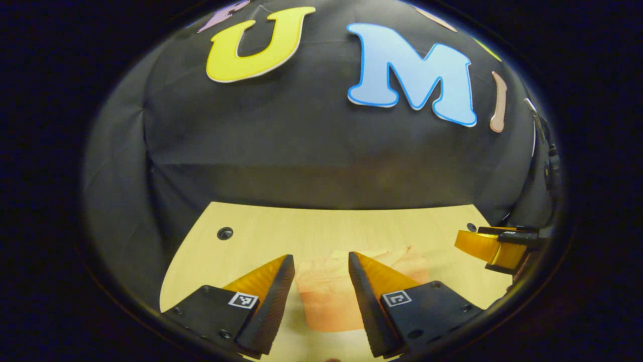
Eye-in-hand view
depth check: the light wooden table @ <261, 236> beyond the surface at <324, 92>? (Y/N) Y.
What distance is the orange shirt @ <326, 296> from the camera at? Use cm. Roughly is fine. 30 centimeters.
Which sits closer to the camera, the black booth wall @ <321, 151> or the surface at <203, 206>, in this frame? The black booth wall @ <321, 151>.
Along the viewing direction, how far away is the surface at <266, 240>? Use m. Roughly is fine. 0.46 meters.
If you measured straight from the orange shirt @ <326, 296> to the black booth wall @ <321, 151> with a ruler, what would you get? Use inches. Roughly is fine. 18 inches.
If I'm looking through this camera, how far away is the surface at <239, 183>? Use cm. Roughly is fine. 53 centimeters.
